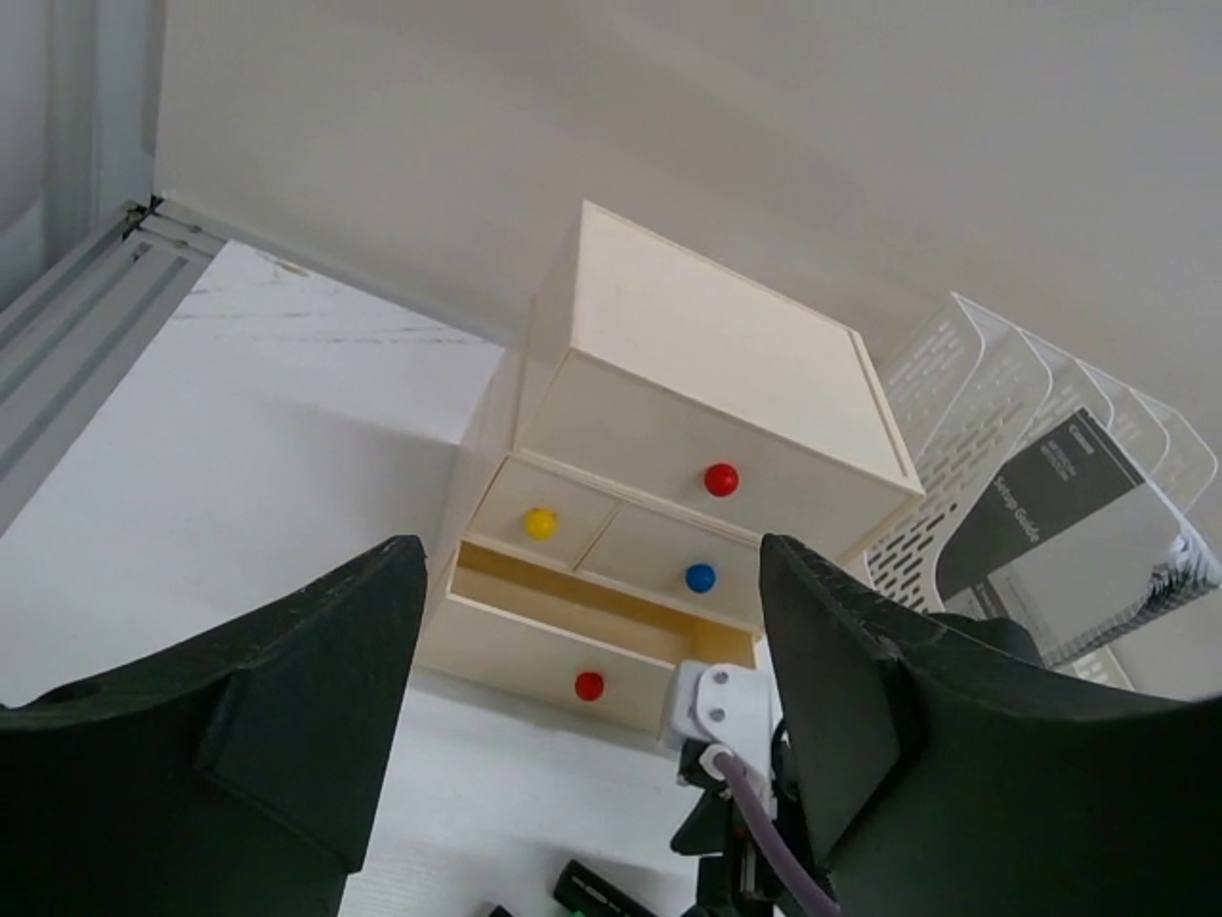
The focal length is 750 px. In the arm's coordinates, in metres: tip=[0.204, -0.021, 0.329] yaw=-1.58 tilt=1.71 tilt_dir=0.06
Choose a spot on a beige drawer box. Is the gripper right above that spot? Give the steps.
Beige drawer box: at (707, 381)
Where the gripper would land: below the picture
Offset right in the picture ~ 0.105 m
Offset up in the picture ~ 0.231 m
Picture right, in the arm's axes = (cos(yaw), sin(yaw)) = (cos(-1.58), sin(-1.58)) = (-0.009, -1.000)
Picture up, in the arm's axes = (-sin(yaw), cos(yaw)) = (1.000, -0.009)
Move = offset right * picture right + offset up * picture up = 0.105 * (-0.009, -1.000) + 0.231 * (1.000, -0.009) = (0.230, -0.107) m
Goal = tip + move = (0.204, -0.021) + (0.230, -0.107) = (0.434, -0.128) m
Length of the move = sqrt(0.230**2 + (-0.107)**2) = 0.254 m
Lined up (within 0.02 m)? 0.254 >= 0.02, so no
